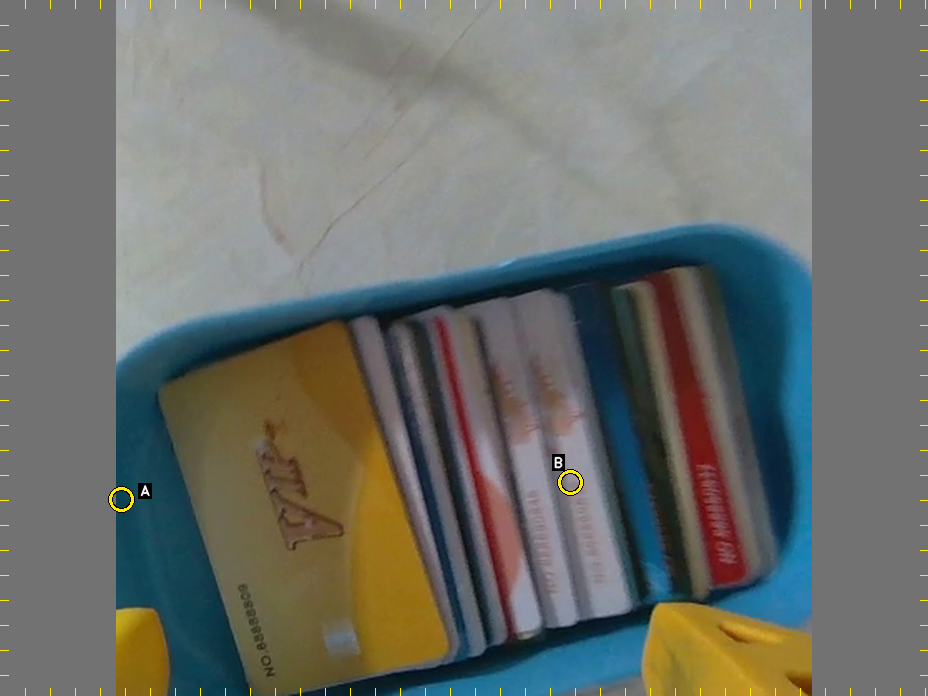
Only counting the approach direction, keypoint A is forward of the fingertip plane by 6.6 centimeters.
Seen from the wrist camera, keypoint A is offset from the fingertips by 7.0 centimeters to the left.
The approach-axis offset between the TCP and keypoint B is 7.5 centimeters.
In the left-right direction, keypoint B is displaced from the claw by 4.3 centimeters to the right.
